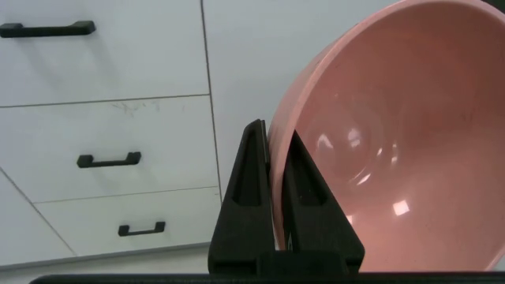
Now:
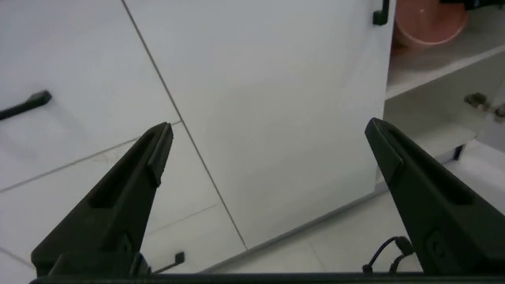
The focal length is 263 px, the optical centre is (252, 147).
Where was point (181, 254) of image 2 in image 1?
[163, 224]
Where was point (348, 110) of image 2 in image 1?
hidden
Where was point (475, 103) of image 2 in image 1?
hidden
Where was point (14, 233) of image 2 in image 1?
[11, 151]
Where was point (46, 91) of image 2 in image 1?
[91, 22]
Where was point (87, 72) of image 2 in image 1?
[138, 17]
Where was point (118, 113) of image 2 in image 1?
[153, 67]
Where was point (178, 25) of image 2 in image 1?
out of view
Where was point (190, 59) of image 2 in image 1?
[239, 37]
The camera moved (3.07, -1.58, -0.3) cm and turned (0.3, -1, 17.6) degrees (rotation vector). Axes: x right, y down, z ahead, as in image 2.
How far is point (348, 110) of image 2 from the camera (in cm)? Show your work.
In image 1: hidden, so can't triangulate
Depth by eye ≈ 51.7 cm
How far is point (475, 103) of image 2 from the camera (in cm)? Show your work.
In image 1: hidden, so can't triangulate
Depth by eye ≈ 74.6 cm
